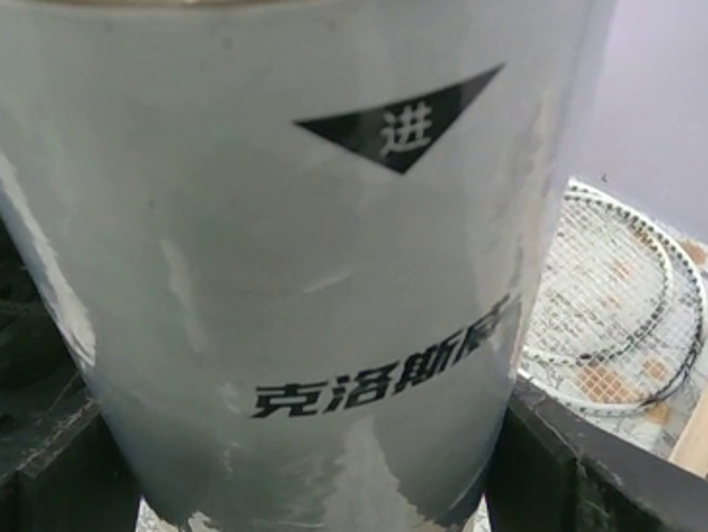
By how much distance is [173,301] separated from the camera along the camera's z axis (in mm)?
71

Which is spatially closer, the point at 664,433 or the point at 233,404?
the point at 233,404

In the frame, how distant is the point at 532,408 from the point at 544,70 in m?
0.07

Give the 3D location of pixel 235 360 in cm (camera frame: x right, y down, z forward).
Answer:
(-1.2, 0.9, 7.6)

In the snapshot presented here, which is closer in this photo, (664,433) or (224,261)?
(224,261)

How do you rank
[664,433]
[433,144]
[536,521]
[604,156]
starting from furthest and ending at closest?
[604,156], [664,433], [536,521], [433,144]

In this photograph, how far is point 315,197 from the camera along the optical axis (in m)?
0.06

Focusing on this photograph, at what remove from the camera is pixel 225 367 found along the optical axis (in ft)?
0.25

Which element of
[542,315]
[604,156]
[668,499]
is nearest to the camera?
[668,499]

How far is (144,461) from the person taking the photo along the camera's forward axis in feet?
0.34

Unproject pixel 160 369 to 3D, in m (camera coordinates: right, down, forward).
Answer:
(-0.021, 0.011, 0.080)

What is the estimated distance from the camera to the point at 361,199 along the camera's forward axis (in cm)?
6.3

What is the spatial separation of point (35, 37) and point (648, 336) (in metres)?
0.64

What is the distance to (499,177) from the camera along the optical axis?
6.9cm

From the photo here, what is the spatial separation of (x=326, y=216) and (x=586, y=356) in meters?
0.57

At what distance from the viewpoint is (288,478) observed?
0.09 metres

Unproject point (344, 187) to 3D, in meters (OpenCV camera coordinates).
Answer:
(-0.001, -0.006, 0.062)

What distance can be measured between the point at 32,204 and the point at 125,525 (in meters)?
0.08

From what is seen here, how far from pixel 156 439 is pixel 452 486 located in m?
0.04

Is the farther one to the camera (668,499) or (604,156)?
(604,156)

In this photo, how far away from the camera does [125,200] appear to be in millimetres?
63

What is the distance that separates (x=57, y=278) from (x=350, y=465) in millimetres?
40

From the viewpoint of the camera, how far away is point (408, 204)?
2.57 inches
